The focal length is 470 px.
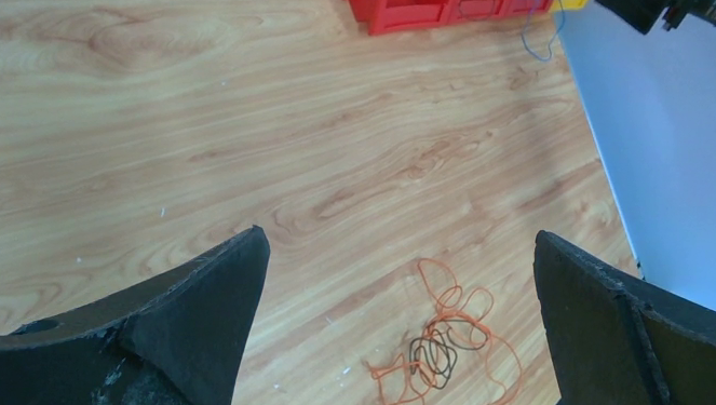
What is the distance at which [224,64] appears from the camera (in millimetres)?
430

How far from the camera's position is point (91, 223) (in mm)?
359

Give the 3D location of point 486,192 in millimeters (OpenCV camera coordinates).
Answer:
(168, -13, 595)

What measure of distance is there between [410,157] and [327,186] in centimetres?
11.7

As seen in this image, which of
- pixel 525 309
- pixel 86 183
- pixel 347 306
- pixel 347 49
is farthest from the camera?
pixel 525 309

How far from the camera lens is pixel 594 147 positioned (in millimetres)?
763

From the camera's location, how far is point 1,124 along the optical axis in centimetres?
33.9

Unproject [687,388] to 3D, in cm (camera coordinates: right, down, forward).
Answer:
(5.0, 2.8, 6.6)

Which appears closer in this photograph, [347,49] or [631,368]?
[631,368]

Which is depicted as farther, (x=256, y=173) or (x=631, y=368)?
(x=256, y=173)

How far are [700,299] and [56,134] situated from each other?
3.193ft

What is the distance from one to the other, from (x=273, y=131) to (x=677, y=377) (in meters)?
0.410

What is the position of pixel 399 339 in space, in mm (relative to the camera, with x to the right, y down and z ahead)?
(44, 142, 489)

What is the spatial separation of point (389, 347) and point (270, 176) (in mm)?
210

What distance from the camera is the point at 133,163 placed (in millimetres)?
379

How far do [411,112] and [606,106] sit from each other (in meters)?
0.469

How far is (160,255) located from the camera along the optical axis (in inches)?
14.98

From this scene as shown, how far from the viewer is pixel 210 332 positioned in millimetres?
109

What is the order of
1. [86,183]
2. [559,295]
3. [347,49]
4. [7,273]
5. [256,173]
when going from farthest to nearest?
[347,49] → [256,173] → [86,183] → [7,273] → [559,295]

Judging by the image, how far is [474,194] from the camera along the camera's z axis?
0.582m

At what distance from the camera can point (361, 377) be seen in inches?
18.09

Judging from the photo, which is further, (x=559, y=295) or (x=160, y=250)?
(x=160, y=250)

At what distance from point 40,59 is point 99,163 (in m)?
0.084
